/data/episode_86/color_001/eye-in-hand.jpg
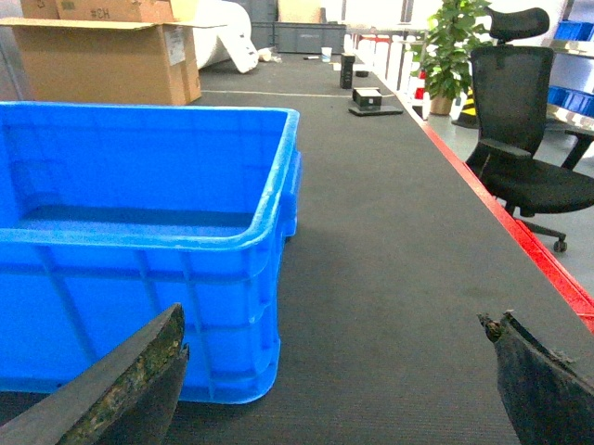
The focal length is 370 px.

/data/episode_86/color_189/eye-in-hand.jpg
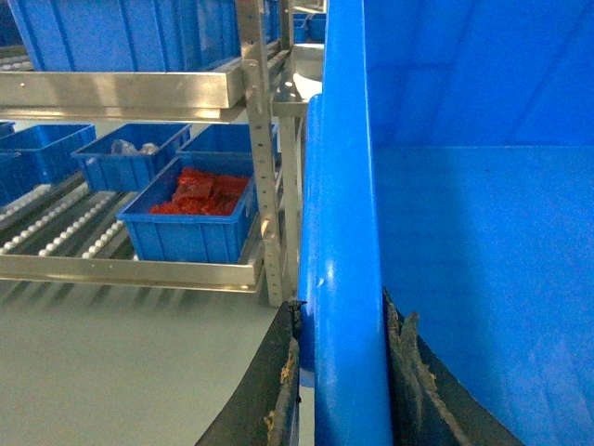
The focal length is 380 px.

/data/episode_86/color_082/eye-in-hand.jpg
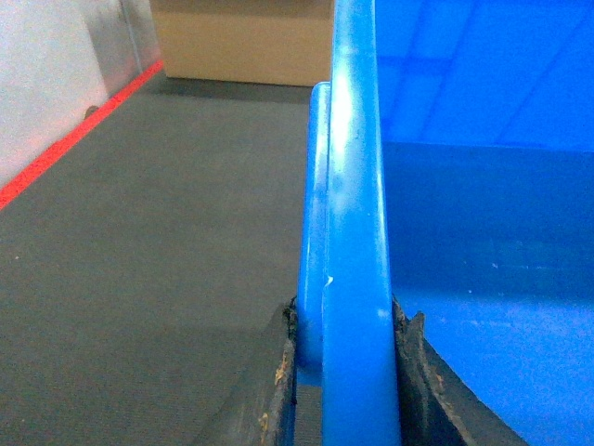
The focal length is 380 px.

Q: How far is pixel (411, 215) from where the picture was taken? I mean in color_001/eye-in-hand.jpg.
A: It's roughly 61.4 centimetres from the lens.
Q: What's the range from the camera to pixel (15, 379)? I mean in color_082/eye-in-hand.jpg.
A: That's 36.2 centimetres.
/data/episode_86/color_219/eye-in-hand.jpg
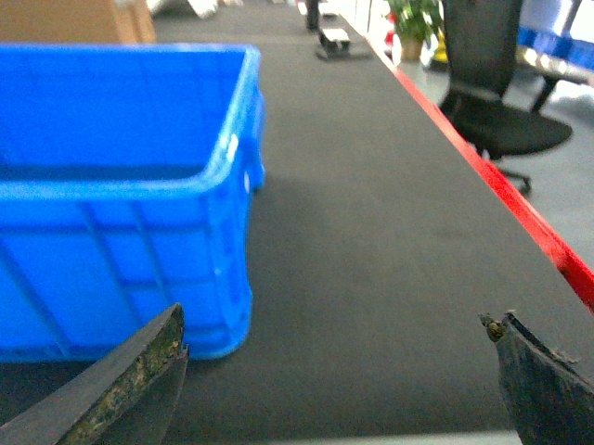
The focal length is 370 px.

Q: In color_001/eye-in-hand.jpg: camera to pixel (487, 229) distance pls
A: 57.8 centimetres, roughly.
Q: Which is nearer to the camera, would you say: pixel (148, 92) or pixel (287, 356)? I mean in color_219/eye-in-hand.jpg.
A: pixel (287, 356)
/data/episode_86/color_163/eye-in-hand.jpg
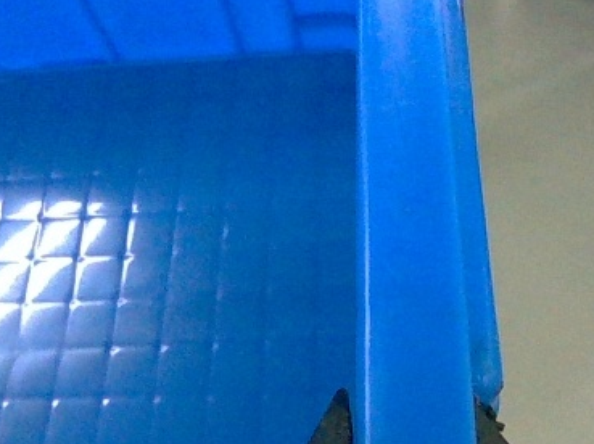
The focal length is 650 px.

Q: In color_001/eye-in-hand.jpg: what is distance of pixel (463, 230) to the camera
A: Somewhere near 57.6 centimetres.
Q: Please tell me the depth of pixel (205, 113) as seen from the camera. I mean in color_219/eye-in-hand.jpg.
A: The camera is 48.2 centimetres from pixel (205, 113).
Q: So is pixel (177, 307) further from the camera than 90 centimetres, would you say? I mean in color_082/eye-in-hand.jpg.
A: No
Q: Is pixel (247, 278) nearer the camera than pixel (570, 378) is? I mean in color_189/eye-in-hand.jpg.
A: No
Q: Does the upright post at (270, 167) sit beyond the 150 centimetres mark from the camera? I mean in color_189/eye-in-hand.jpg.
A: No
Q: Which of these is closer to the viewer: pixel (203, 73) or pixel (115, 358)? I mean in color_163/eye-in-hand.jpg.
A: Pixel (115, 358), I think.
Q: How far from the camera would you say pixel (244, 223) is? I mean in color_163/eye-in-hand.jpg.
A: I'd say 29.0 centimetres.
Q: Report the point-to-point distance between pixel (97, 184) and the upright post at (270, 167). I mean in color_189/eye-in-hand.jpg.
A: Somewhere around 90.8 centimetres.
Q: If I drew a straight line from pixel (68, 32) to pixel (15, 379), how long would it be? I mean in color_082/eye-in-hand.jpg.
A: It's about 71.8 centimetres.
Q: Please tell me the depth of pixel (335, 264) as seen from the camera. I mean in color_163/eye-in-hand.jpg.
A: The depth is 26.9 centimetres.
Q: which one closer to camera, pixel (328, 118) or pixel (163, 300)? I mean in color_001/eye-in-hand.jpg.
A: Pixel (163, 300) is closer.
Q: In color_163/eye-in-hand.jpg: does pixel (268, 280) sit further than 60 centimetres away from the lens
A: No
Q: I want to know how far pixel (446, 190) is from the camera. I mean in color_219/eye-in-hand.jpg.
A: It's roughly 52.9 centimetres from the lens.
